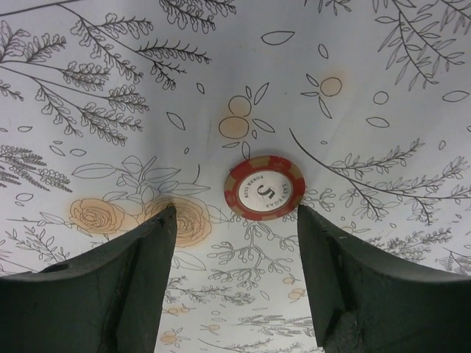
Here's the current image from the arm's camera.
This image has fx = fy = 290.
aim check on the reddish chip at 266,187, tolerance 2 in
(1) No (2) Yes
2
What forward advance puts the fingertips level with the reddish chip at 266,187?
6 mm
